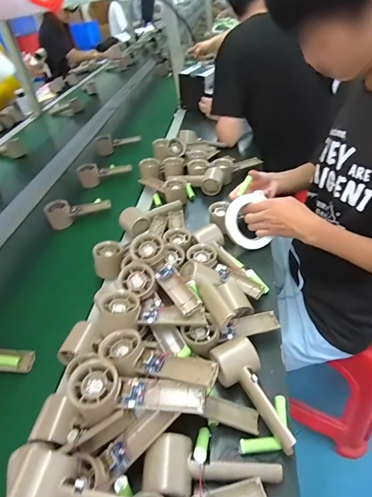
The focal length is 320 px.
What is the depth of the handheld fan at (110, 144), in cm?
117.7
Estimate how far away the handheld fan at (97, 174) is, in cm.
99.9
